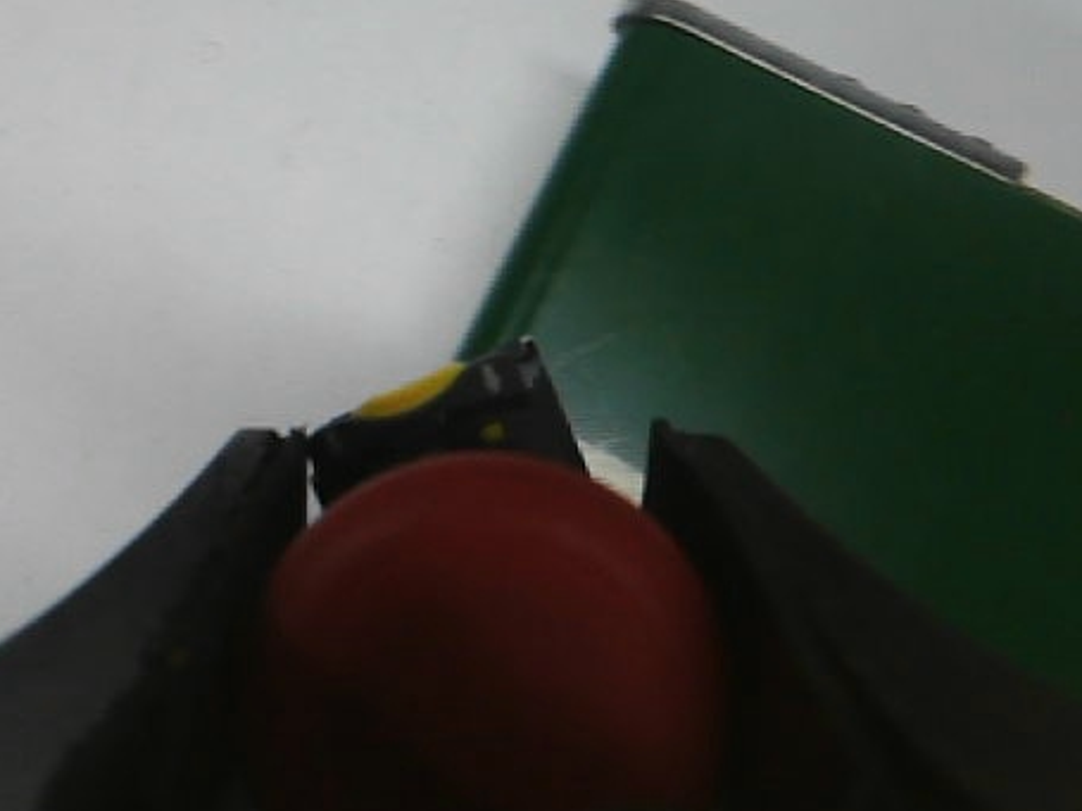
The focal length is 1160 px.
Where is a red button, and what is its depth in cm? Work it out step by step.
Location: (488, 652)
Edge pixels: (262, 658), (714, 658)
Span in the image = 714 - 262 = 452 px
Real span ≈ 3.7 cm
Depth = focal length · real span / span in the image = 1160 · 3.7 / 452 = 9.5 cm
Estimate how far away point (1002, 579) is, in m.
0.207
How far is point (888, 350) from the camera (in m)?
0.212
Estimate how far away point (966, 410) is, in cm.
21.1
